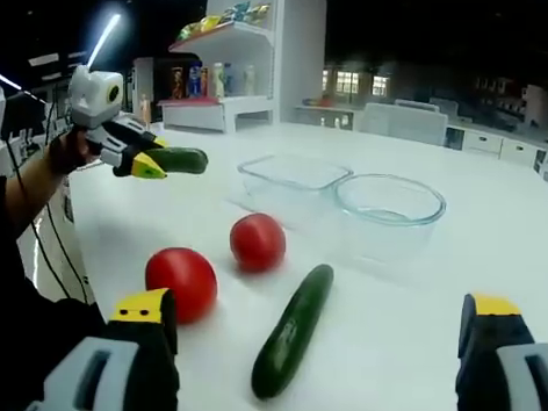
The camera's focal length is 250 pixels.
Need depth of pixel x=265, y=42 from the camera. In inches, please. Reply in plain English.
The range from the camera to pixel x=265, y=42 is 43.8 inches.
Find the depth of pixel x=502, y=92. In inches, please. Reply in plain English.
Pixel x=502, y=92 appears at a camera distance of 83.0 inches.
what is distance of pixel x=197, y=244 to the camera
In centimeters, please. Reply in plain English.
The camera is separated from pixel x=197, y=244 by 34.2 centimeters.
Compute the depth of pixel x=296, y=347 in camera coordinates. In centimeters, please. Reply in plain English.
From where the picture was taken, pixel x=296, y=347 is about 16.8 centimeters away.
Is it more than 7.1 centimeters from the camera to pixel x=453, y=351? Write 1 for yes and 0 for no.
1
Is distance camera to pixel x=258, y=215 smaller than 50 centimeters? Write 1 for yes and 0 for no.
1
